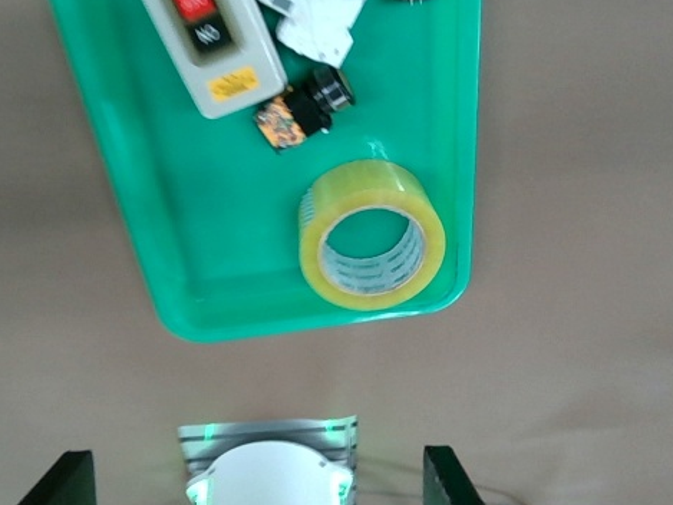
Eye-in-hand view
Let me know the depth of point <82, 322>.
That's 49cm.
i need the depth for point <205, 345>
Approximately 52cm.
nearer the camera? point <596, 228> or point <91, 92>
point <91, 92>
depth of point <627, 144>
About 45cm from the camera.
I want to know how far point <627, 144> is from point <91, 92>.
Straight line: 40cm.
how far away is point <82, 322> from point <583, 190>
Roughly 45cm in a straight line.
